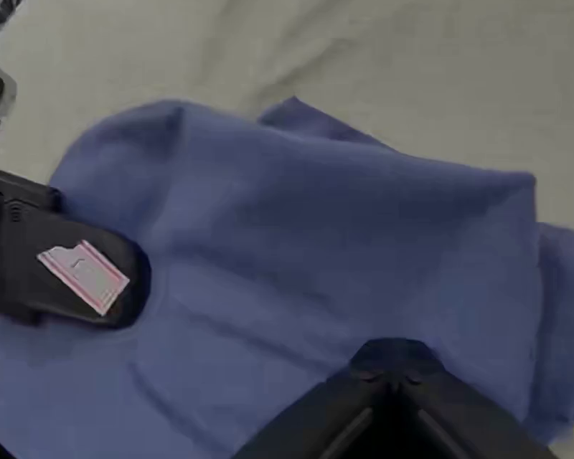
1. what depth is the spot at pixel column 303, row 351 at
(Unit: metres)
0.14 m
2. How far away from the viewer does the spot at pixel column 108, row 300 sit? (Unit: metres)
0.19 m
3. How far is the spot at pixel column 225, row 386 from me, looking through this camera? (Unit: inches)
6 in
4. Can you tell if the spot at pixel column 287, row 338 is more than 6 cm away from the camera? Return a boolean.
true
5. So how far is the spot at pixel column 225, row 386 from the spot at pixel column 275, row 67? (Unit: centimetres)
17 cm
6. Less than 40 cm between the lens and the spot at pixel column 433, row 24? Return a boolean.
true
